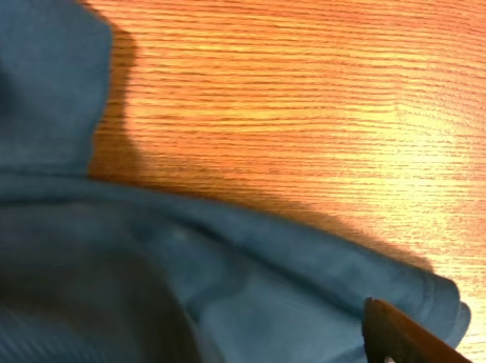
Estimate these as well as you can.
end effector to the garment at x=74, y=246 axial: 5.0 cm
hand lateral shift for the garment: Left by 8.2 cm
